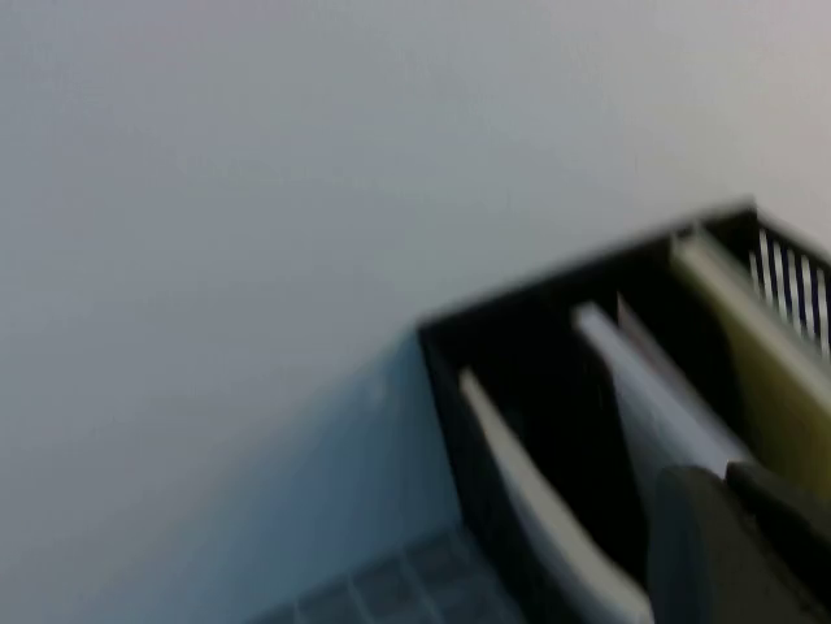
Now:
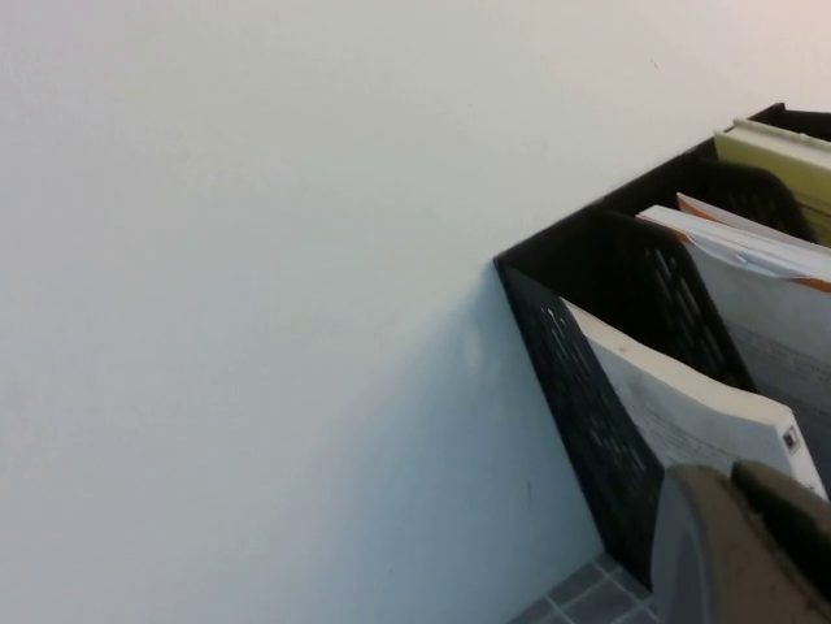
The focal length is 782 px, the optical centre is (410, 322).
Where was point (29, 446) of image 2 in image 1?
out of view
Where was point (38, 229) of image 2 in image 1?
out of view
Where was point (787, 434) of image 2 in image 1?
out of view
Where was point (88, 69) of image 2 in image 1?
out of view
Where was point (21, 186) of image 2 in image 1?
out of view
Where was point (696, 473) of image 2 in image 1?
on the gripper
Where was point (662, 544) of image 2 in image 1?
on the gripper
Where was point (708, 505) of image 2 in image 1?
on the gripper
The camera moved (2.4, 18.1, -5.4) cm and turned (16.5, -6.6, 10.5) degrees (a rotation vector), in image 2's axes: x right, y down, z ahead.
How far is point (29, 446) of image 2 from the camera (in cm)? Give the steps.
Match in image 1: out of view, so can't triangulate
Depth ≈ 45.9 cm
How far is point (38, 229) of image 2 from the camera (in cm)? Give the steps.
Match in image 1: out of view, so can't triangulate
Depth ≈ 43.3 cm
